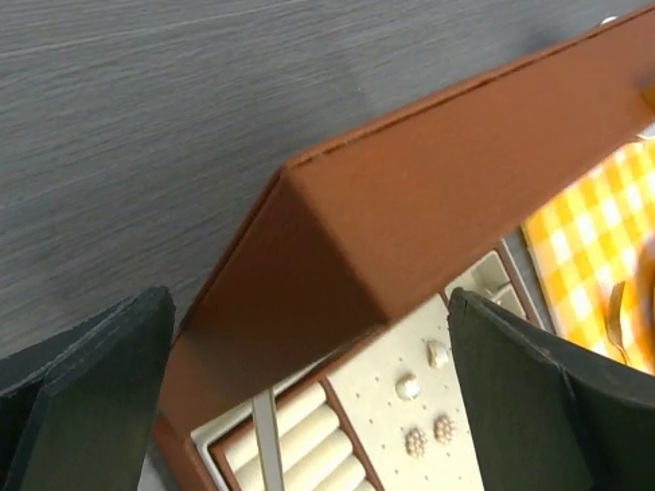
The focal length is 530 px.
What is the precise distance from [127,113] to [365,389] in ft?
0.627

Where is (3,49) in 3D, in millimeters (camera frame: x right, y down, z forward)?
(-160, -97, 255)

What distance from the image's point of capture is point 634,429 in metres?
0.065

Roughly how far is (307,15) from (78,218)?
0.209 m

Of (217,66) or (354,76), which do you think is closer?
(217,66)

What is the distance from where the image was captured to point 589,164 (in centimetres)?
10.9

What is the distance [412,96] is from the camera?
0.403m

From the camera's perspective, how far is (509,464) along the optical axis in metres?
0.106

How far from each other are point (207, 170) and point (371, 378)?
0.147 m

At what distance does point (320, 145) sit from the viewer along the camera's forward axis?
0.275ft

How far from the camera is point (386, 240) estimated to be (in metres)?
0.082

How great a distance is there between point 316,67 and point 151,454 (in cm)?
25.7

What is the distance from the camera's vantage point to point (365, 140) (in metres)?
0.088

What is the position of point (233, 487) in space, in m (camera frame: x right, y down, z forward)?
(-0.038, 0.099, 0.215)

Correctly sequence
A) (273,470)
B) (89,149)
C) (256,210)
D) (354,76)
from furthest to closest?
(354,76)
(89,149)
(273,470)
(256,210)

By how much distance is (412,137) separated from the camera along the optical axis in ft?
0.304

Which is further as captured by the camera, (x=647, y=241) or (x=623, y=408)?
(x=647, y=241)

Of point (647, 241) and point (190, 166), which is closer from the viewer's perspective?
point (190, 166)

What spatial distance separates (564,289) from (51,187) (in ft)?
1.300

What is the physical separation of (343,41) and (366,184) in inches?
12.67

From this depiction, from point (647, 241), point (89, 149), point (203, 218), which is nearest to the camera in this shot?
point (89, 149)

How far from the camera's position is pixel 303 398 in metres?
0.239

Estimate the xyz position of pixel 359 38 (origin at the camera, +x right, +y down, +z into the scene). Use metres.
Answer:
(0.024, -0.152, 0.384)
